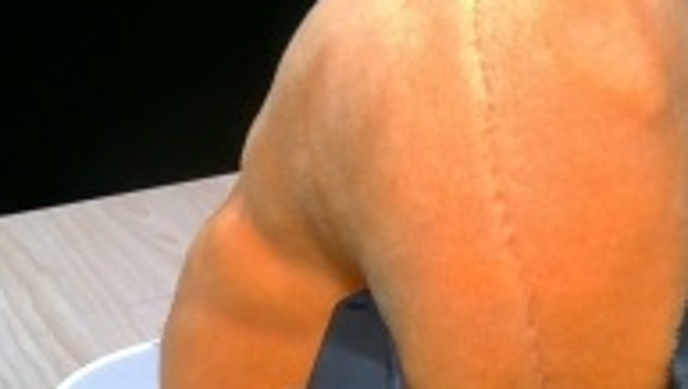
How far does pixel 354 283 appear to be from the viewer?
0.093 metres

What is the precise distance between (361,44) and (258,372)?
0.141ft

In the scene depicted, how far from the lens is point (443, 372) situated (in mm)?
73

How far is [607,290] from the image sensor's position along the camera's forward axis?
0.072m

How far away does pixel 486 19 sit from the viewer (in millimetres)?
77

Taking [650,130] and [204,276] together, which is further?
[204,276]

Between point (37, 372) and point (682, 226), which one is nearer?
point (682, 226)

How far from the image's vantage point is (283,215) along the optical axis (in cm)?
9.5

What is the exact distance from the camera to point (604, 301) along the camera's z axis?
0.235ft

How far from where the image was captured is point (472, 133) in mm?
75

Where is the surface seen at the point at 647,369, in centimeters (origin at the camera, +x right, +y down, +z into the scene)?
(3.0, 1.7, 7.2)

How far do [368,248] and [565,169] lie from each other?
0.022 metres

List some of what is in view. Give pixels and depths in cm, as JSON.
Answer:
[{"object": "plush", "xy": [479, 273], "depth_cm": 7.3}]

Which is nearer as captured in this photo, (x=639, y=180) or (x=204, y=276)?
(x=639, y=180)

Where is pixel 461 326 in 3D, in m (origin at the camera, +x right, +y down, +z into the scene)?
(0.011, 0.013, 0.073)

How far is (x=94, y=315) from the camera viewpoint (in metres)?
0.510
